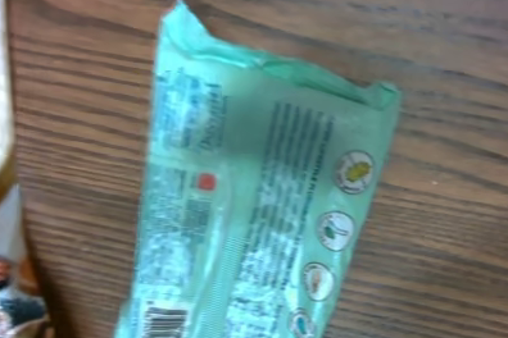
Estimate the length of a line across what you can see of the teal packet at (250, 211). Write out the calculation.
Real size ≈ 7.8 cm
Endpoints: (143, 180), (356, 243)
Size in the image = √((356 − 143)² + (243 − 180)²) = 222 px
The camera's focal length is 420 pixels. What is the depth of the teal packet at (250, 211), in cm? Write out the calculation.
Depth = focal length × real size / size in the image = 420 × 7.8 / 222 = 14.8 cm
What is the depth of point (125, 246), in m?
0.161
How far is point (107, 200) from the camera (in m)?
0.157
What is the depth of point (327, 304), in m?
0.153
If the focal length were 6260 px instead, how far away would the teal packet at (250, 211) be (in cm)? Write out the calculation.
Depth = focal length × real size / size in the image = 6260 × 7.8 / 222 = 219.9 cm
